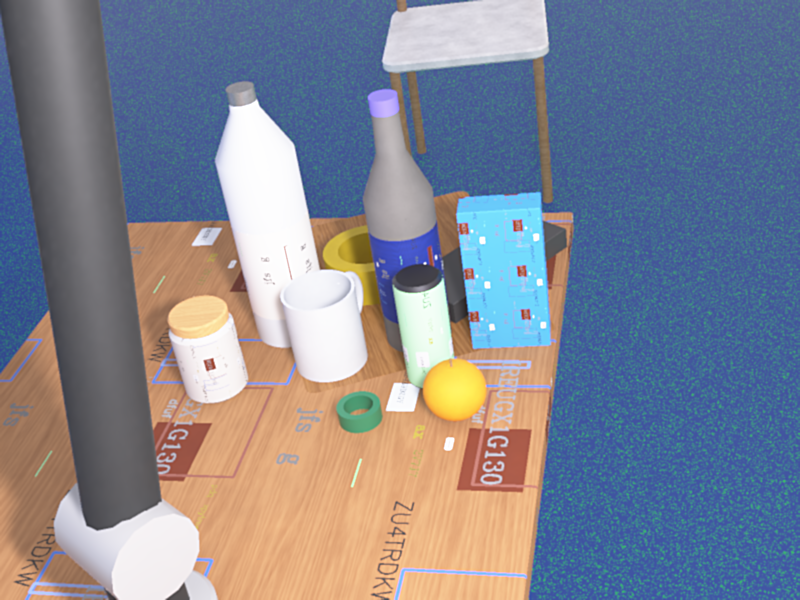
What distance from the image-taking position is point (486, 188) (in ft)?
10.845

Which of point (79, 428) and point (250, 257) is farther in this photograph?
point (250, 257)

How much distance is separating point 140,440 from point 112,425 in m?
0.030

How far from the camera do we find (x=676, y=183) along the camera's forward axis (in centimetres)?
317.9

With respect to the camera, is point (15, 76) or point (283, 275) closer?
point (15, 76)

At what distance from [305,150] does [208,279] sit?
7.357 ft

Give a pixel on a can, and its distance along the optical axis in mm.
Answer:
[422, 319], 1177 mm

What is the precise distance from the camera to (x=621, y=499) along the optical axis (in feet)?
7.186

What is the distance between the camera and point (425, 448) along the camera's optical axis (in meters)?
1.155

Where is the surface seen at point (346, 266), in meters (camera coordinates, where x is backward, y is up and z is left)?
(-1.378, 0.041, 0.065)

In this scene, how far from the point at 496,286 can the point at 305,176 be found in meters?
2.360

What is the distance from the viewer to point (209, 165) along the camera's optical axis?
12.107ft

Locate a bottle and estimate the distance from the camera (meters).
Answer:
(264, 209), 1.235 meters

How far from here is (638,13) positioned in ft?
14.078

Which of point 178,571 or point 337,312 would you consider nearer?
point 178,571

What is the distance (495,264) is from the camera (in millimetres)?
1218

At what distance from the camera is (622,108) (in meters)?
3.626

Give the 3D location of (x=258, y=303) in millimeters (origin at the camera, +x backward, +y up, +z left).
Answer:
(-1314, -4, 164)

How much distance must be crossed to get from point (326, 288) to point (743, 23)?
3.226 meters
